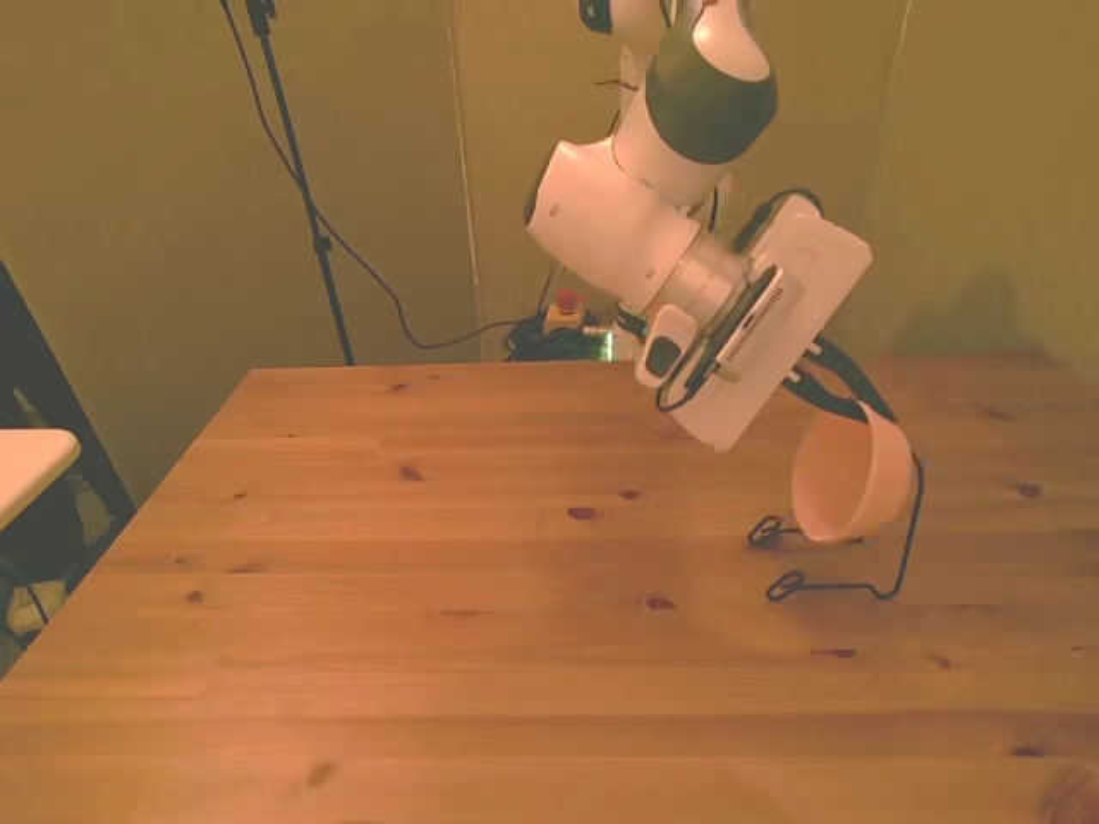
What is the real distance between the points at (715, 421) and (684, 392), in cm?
3.5
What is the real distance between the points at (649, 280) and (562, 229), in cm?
7.7
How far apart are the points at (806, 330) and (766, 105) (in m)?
0.169
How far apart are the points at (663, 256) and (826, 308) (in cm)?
13.6
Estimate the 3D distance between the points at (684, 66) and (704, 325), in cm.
18.3
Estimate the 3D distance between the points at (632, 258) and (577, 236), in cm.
4.5
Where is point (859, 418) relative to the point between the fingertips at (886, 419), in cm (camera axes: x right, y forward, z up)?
-2.7, -0.9, 0.1
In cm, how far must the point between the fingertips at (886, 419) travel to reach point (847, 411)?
3.8
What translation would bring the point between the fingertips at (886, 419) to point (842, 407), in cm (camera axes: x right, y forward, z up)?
-4.1, -0.9, 1.0
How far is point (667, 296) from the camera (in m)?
0.516
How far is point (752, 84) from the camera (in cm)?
47.3
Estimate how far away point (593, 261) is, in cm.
52.2
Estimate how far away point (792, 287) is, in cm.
52.7
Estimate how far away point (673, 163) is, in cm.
51.8
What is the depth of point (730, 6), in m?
0.530
